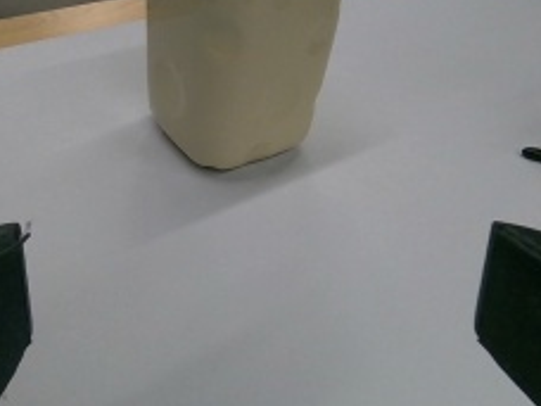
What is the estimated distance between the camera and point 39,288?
0.213 meters

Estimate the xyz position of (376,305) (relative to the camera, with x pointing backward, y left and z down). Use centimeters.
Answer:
(-23.9, -4.6, 4.6)

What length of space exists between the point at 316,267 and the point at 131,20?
1.057 feet

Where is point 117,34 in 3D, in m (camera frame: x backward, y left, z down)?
(-0.400, 0.122, -0.135)

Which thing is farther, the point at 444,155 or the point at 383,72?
the point at 383,72

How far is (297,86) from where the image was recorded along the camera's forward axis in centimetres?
27.3

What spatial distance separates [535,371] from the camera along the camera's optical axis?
3.46 inches

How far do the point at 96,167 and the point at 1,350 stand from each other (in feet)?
0.696

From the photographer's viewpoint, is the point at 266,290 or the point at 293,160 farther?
the point at 293,160

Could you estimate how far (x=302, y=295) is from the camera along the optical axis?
236 mm

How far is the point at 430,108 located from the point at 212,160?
18.1cm

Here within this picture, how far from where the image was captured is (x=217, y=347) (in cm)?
20.8

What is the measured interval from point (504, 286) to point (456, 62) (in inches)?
15.17

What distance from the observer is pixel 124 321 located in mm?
208

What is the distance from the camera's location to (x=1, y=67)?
0.341 meters

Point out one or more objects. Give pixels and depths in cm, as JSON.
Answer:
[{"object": "cup", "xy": [243, 43], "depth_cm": 23.4}]

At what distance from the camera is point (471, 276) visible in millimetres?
262

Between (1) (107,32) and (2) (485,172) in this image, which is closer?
(2) (485,172)
